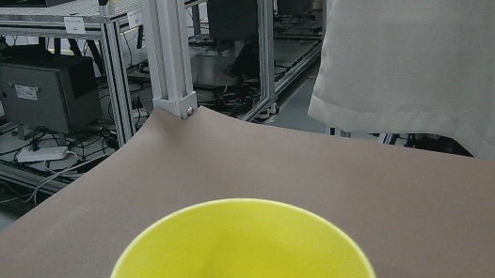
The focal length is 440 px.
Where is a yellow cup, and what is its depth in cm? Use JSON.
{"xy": [228, 264], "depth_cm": 19.1}
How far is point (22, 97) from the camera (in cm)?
201.8
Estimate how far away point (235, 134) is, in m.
0.406
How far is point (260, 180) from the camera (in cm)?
33.9
